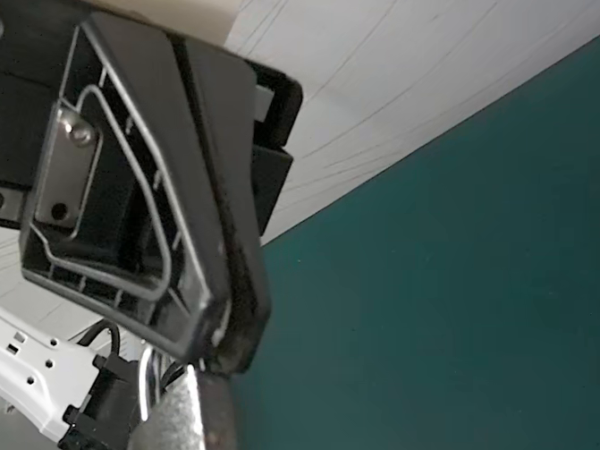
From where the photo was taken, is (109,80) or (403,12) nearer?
(109,80)

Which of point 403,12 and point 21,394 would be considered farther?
point 403,12

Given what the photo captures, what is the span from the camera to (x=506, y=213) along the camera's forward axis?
0.614 metres

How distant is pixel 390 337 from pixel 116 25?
1.524 ft

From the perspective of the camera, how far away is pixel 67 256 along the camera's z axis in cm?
14.1

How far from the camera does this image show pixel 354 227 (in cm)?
70.4

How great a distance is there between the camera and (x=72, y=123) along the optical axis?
0.137m

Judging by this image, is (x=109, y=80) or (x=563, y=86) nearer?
(x=109, y=80)

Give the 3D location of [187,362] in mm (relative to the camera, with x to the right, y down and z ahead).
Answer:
(-19, 22, 99)

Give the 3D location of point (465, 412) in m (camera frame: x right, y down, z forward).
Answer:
(0.120, 0.134, 0.478)

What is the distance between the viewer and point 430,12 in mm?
724

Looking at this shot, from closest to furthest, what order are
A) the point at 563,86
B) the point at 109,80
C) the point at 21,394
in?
the point at 109,80 → the point at 21,394 → the point at 563,86

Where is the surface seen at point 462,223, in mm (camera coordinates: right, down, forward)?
(151, 1, 630)

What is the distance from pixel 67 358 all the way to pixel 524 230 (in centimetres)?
41.3

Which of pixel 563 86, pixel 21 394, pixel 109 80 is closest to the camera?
pixel 109 80

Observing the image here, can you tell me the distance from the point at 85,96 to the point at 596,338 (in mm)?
446

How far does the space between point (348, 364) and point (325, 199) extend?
28.6 centimetres

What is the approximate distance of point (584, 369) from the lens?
0.466 meters

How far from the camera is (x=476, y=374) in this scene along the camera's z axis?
499mm

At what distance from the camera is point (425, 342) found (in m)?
0.544

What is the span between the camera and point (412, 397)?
508mm

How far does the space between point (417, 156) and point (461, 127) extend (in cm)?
5.6

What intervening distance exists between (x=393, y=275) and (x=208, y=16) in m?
0.482
